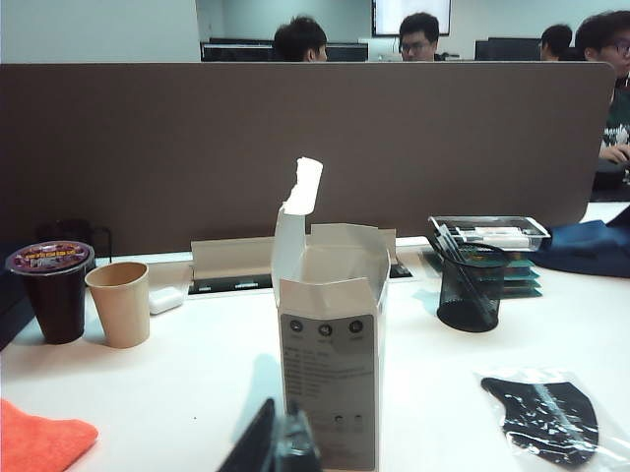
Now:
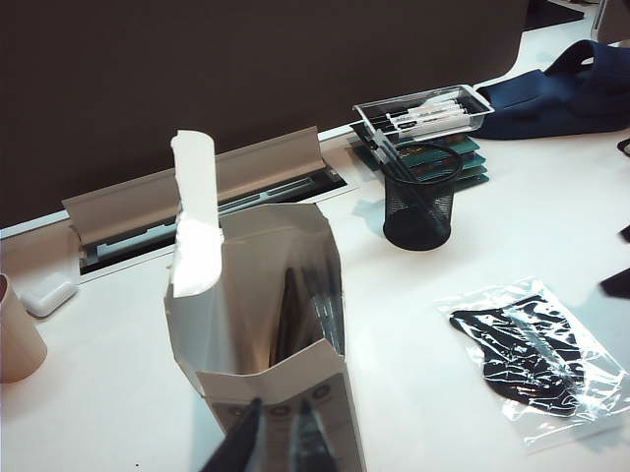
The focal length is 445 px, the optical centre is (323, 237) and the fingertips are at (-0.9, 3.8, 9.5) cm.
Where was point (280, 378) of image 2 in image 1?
[331, 295]
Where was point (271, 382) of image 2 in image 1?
[325, 296]
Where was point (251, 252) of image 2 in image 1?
[327, 259]
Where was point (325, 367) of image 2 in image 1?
[363, 303]
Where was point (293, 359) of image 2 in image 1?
[344, 283]
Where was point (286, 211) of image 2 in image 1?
[358, 232]
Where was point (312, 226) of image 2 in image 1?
[375, 249]
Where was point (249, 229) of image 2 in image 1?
[329, 241]
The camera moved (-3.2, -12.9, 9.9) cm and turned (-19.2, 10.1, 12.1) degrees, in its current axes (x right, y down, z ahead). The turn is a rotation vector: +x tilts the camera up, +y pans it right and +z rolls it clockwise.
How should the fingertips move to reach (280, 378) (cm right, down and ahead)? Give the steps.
Same point in image 1: (331, 295)
Lens distortion: small
Corrected for the turn = (331, 295) rotated by (19.2, -10.1, -12.1) degrees = (248, 150)
Shift in y = 150 - 378 = -228 px
Pixels from centre = 150 - 237 = -87 px
Depth = (focal length · move down - pixels from centre · move ahead) / shift = (445 · (-12.9) - (-87) · 9.9) / (-228) = (-5740.5 - (-861.3)) / (-228) = -4879.2 / (-228) = 21.4 cm
Right of the camera = (x - centre x) · depth / focal length = (280 - 323) · 21.4 / 445 = -2.1 cm
Down from the camera = (y - centre y) · depth / focal length = (378 - 237) · 21.4 / 445 = 6.8 cm
Offset = (right, down, depth) - fingertips = (-2.1, 6.8, 21.4) - (-0.9, 3.8, 9.5) = (-1.2, 3.0, 11.9) cm
Would the fingertips close on that exact spot? no
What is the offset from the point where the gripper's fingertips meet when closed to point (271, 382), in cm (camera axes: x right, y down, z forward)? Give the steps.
Same point in image 1: (325, 296)
Lens distortion: small
Corrected for the turn = (325, 296) rotated by (19.2, -10.1, -12.1) degrees = (242, 153)
Shift in y = 153 - 382 = -229 px
Pixels from centre = 153 - 237 = -84 px
Depth = (focal length · move down - pixels from centre · move ahead) / shift = (445 · (-12.9) - (-84) · 9.9) / (-229) = (-5740.5 - (-831.6)) / (-229) = -4908.9 / (-229) = 21.4 cm
Right of the camera = (x - centre x) · depth / focal length = (271 - 323) · 21.4 / 445 = -2.5 cm
Down from the camera = (y - centre y) · depth / focal length = (382 - 237) · 21.4 / 445 = 7.0 cm
Offset = (right, down, depth) - fingertips = (-2.5, 7.0, 21.4) - (-0.9, 3.8, 9.5) = (-1.6, 3.2, 11.9) cm
Would the fingertips close on that exact spot? no
